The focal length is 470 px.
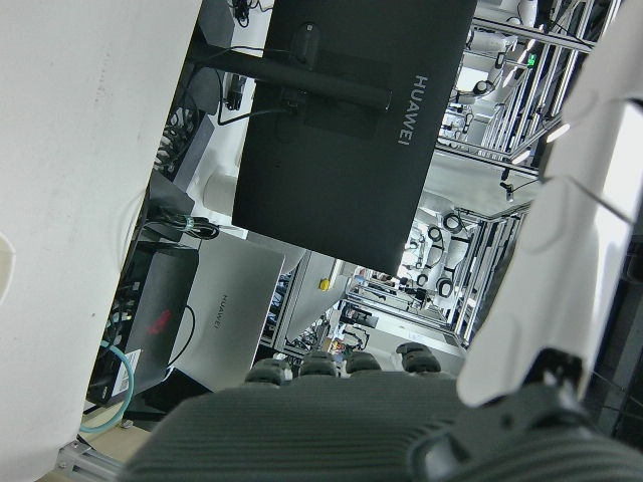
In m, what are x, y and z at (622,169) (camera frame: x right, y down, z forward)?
(0.054, -0.013, 0.083)

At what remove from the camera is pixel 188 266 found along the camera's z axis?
0.852m

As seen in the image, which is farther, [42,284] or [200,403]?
[42,284]

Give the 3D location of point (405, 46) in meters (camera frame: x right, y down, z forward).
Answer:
(0.127, -0.305, 0.717)

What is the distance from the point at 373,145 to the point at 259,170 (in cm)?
20.5

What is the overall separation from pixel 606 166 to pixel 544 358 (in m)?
0.036

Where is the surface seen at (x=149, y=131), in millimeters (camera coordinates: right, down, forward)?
(-213, -139, 570)

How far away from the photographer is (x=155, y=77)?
550mm

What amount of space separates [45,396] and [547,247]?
0.601 m

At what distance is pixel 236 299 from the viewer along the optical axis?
943mm

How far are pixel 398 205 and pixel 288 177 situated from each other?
193mm

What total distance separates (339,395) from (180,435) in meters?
0.034

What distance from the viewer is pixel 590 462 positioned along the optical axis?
69 millimetres

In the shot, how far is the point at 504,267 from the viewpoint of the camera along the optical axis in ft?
0.274

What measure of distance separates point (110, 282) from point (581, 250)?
1.964 ft

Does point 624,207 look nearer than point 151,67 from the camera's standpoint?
Yes

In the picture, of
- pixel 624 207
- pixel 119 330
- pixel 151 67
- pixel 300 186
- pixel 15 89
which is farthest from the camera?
pixel 300 186

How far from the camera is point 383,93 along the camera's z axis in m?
0.667

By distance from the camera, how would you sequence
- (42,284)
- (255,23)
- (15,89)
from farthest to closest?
(255,23) → (42,284) → (15,89)

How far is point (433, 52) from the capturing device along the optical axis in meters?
0.709

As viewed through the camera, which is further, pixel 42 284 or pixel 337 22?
pixel 337 22

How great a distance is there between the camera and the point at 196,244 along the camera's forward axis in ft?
3.215

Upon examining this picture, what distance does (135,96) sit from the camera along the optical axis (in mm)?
527
